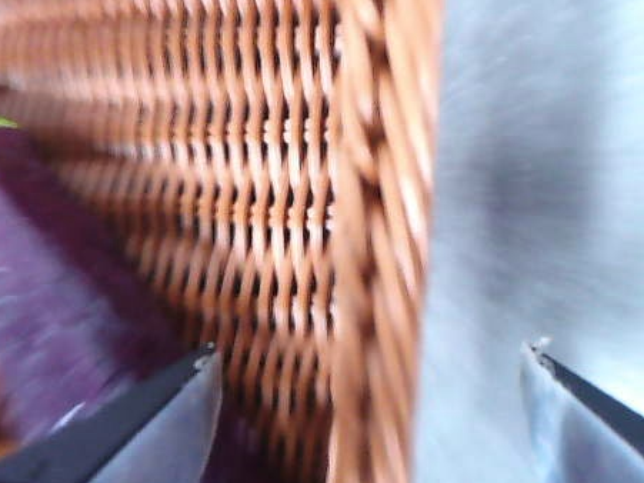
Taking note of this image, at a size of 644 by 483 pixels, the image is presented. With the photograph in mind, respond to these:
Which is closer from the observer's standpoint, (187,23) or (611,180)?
(611,180)

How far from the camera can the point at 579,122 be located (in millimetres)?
141

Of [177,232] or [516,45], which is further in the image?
[177,232]

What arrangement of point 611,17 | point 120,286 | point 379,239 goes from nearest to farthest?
1. point 379,239
2. point 611,17
3. point 120,286

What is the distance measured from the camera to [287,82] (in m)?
0.16

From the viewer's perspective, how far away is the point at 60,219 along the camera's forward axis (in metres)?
0.16

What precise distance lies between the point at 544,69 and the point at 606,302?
5.5 cm

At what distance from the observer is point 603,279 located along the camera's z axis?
0.466 ft

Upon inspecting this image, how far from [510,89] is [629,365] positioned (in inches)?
2.72

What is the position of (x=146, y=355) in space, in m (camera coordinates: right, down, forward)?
(-0.039, 0.025, 0.148)

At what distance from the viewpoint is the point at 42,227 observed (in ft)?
0.52

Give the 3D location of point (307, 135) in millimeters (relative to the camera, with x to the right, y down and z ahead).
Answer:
(-3, -26, 160)

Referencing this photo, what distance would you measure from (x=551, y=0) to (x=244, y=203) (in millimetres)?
87

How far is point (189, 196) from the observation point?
0.558 ft

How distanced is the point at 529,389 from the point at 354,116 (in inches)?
2.61

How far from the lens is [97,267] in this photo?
15.8 cm

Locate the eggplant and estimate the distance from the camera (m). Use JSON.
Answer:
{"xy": [42, 283], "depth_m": 0.150}

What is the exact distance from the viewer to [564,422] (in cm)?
10.8
